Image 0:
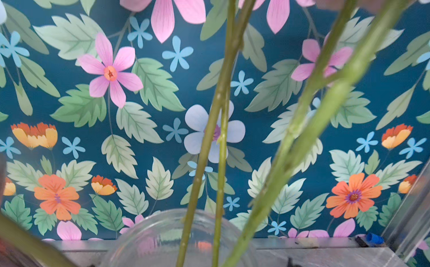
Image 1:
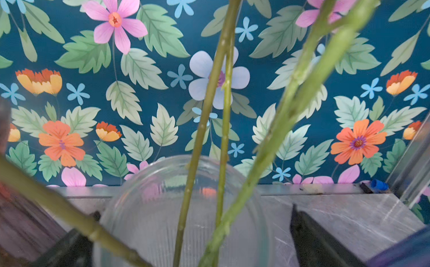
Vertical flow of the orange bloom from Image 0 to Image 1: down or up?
up
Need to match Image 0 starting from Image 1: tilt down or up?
up
